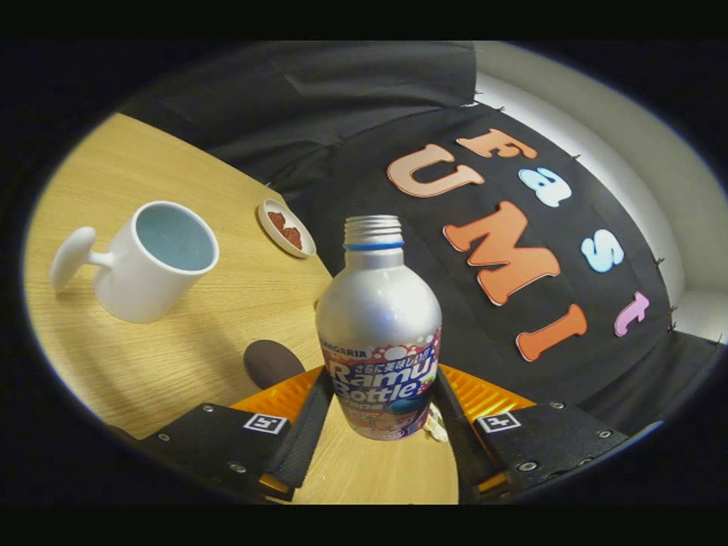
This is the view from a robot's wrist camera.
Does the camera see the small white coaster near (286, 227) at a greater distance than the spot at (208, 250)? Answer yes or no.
yes
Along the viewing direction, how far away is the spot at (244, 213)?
46.0cm
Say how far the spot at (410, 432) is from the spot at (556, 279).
73.7cm
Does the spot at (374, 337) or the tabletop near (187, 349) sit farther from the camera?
the tabletop near (187, 349)
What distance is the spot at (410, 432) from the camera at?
12.7cm
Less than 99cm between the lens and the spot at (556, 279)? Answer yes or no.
yes
